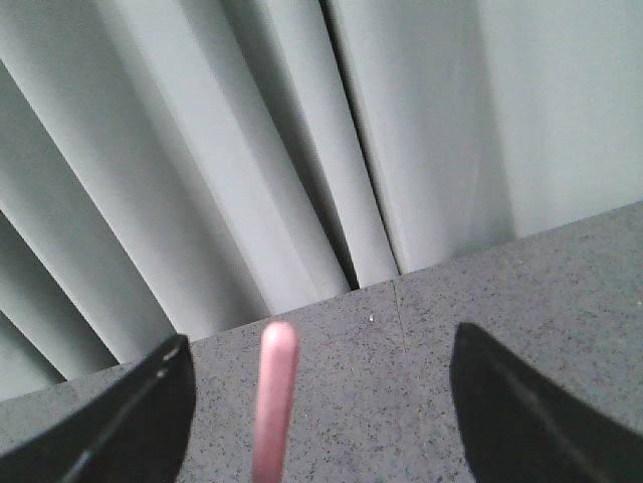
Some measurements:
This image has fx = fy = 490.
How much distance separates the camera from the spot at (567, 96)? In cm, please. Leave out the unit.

41.5

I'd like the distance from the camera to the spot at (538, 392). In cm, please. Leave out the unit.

8.1

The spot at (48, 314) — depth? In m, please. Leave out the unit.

0.527

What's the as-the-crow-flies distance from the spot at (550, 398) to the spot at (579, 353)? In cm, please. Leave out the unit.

28.7

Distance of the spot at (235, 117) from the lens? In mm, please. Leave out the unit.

403

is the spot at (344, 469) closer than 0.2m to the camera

no

